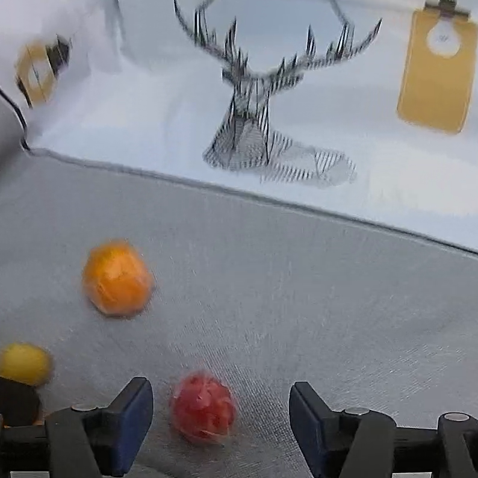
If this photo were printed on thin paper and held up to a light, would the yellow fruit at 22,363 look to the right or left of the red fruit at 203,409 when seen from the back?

right

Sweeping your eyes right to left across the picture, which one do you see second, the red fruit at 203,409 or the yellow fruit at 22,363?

the yellow fruit

